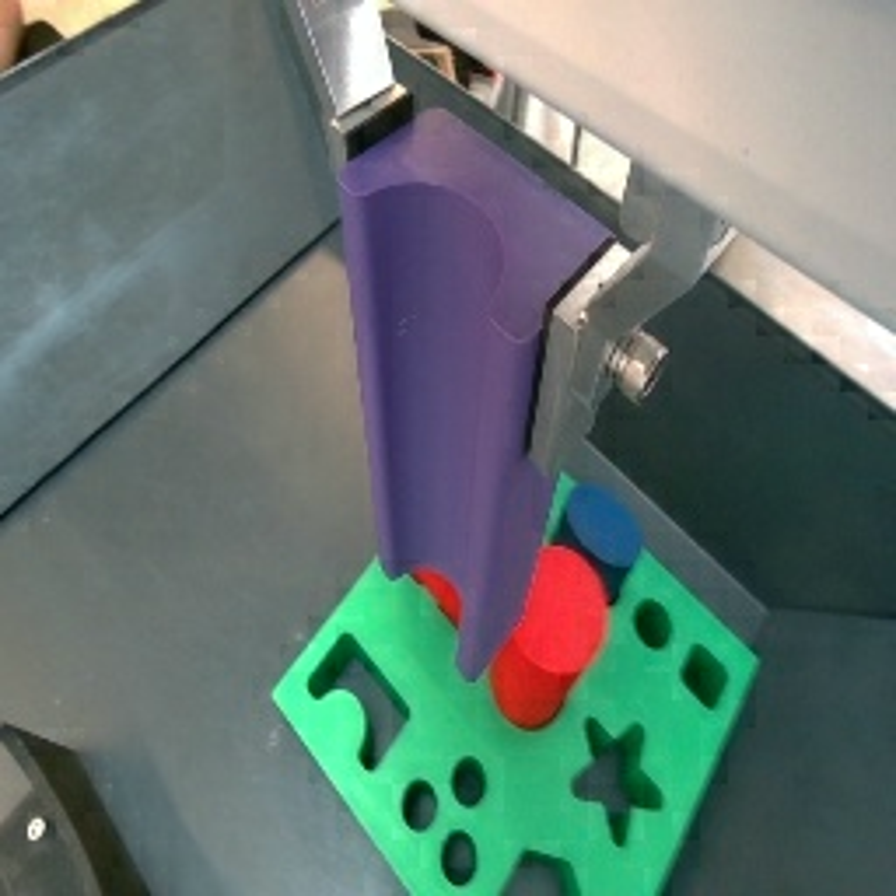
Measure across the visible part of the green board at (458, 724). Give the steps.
Real span ≈ 28.1 cm
Endpoints: (292, 724), (733, 724)
Span in pixels = 733 − 292 = 441 px
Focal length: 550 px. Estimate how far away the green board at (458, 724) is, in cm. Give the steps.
Depth = focal length × real span ÷ span in pixels = 550 × 28.1 ÷ 441 = 35.0 cm
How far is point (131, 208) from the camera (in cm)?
48.5
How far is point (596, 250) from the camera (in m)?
0.116
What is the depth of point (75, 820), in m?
0.321
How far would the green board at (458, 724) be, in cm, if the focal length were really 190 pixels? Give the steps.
Depth = focal length × real span ÷ span in pixels = 190 × 28.1 ÷ 441 = 12.1 cm
